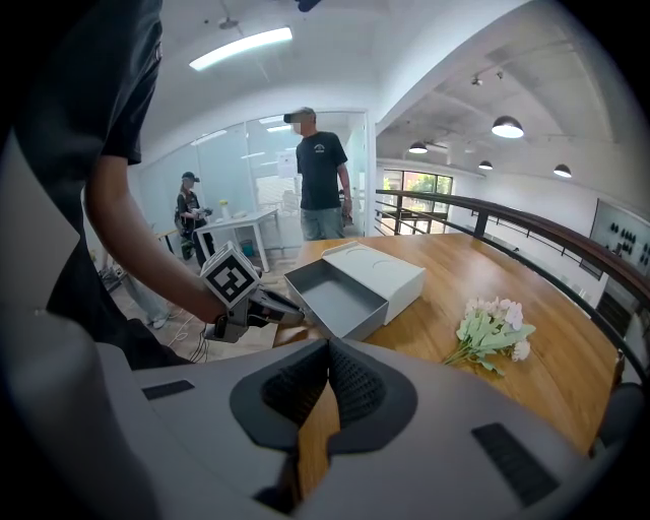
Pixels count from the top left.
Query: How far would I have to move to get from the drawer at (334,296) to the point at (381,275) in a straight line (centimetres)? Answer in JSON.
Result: {"estimate_cm": 13.2}
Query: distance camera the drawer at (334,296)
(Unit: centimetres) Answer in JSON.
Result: {"estimate_cm": 39.7}
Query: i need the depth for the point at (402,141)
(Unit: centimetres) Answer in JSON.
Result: {"estimate_cm": 382.1}
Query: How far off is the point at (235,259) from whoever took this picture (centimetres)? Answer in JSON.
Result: {"estimate_cm": 19.8}
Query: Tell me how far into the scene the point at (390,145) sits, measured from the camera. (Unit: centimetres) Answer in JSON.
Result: {"estimate_cm": 393.2}
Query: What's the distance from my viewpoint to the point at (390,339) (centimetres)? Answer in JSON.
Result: {"estimate_cm": 27.6}
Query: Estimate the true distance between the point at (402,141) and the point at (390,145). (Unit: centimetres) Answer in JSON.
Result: {"estimate_cm": 43.7}
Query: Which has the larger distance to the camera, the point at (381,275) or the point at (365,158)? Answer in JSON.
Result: {"estimate": "point at (365,158)"}
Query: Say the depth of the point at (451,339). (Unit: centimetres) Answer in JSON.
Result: {"estimate_cm": 24.6}
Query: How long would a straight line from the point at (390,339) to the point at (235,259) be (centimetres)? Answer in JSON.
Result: {"estimate_cm": 31.0}
